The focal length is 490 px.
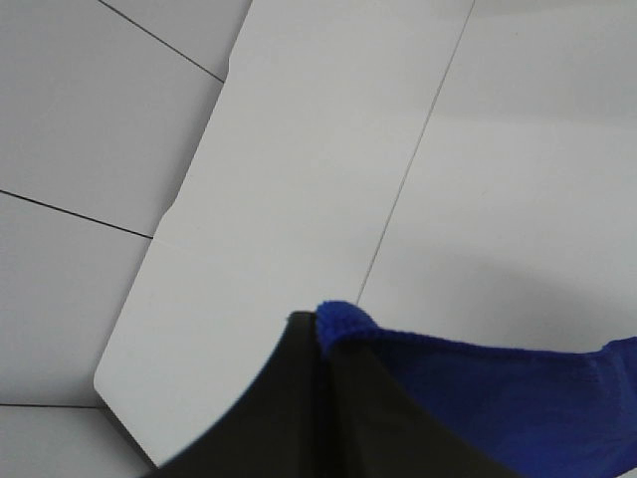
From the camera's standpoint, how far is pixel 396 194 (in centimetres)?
72.7

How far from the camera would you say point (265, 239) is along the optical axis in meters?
0.879

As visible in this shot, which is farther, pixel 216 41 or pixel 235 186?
pixel 216 41

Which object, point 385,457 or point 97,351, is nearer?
point 385,457

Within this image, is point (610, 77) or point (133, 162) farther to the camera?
point (133, 162)

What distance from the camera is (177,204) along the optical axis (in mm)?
1096

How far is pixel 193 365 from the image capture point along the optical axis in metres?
0.901

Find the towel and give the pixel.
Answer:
(518, 399)

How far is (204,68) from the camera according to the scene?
3.647ft

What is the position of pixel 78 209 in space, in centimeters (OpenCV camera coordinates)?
(-48.5, -1.5, 100.8)

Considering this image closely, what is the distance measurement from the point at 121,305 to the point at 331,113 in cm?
66.3

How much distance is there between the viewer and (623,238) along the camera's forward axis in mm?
522

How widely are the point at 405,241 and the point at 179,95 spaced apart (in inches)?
25.83

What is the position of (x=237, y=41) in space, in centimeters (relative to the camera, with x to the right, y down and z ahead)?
(-18.2, -40.4, 113.4)

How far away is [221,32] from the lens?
1114 millimetres

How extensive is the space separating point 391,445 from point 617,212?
56.4cm

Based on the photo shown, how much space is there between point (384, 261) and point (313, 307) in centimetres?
14.2

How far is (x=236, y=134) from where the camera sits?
3.377ft
